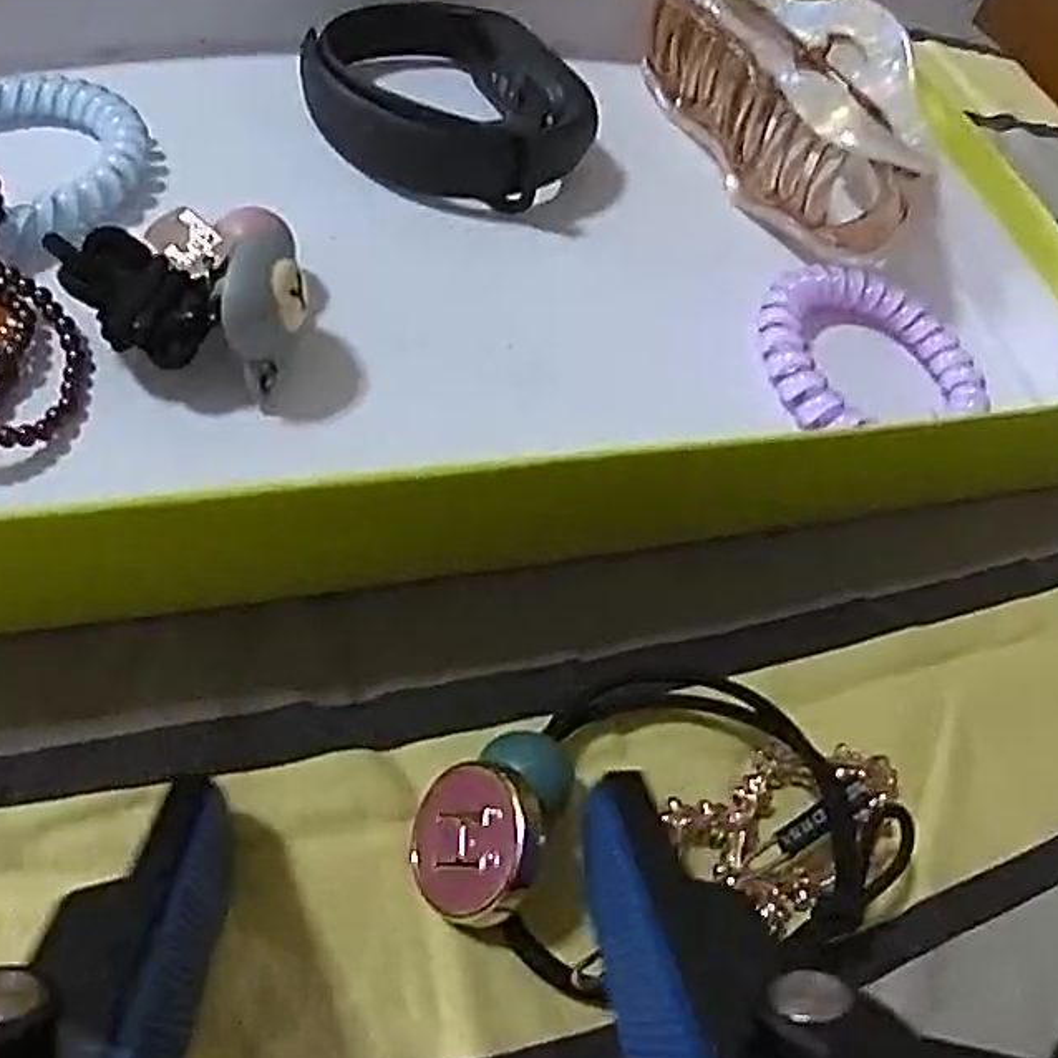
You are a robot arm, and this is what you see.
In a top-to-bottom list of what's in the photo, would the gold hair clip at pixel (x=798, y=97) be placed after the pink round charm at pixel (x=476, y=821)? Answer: No
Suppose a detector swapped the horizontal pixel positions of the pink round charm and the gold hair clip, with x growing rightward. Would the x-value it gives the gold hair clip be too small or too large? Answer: Too small
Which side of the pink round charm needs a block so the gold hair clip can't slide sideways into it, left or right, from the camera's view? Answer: Right
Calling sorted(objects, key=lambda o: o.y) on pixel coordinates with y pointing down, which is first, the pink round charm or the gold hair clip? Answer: The gold hair clip
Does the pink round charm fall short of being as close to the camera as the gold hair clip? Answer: No
